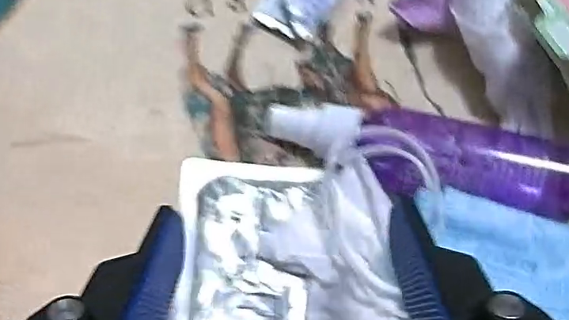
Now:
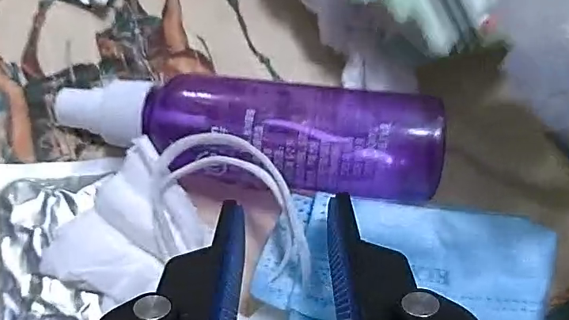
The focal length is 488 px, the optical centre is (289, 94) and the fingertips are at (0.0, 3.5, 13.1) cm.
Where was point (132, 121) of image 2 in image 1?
[345, 142]
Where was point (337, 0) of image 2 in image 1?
[512, 66]
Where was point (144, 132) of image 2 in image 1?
[356, 153]
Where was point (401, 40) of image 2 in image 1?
[550, 105]
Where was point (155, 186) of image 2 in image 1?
[367, 197]
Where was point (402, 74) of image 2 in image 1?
[546, 133]
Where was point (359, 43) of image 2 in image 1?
[516, 104]
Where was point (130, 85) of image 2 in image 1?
[345, 112]
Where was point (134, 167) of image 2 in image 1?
[349, 180]
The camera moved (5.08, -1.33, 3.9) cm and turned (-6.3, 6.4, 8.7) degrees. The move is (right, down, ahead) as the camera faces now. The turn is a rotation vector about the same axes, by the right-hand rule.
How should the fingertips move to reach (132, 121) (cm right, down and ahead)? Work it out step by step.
Same point in image 1: (345, 142)
Lens distortion: small
Without the rotation = (345, 142) rotated by (6.3, -6.4, -8.7) degrees = (293, 83)
Parallax in x = 293 - 132 = 161 px
Pixels from centre = 293 - 289 = 4 px
Depth = (focal length * move right - pixels from centre * move ahead) / parallax = (488 * 5.08 - 4 * 3.9) / 161 = (2479.04 - 15.6) / 161 = 2463.44 / 161 = 15.3 cm
Right of the camera: about -5.1 cm
Down from the camera: about 0.9 cm
From the fingertips = (right, down, depth) - fingertips = (-5.1, 0.9, 15.3) - (0.0, 3.5, 13.1) = (-5.1, -2.6, 2.2) cm
Is that point where the fingertips would close? no
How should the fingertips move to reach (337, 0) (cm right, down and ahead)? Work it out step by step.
Same point in image 1: (512, 66)
Lens distortion: too large to triangulate
Depth: about 16.4 cm
Right of the camera = (x - centre x) * depth / focal length = (337 - 289) * 16.4 / 488 = 1.6 cm
Down from the camera = (y - centre y) * depth / focal length = (0 - 94) * 16.4 / 488 = -3.2 cm
From the fingertips = (right, down, depth) - fingertips = (1.6, -3.2, 16.4) - (0.0, 3.5, 13.1) = (1.6, -6.7, 3.3) cm
Is that point where the fingertips would close? no
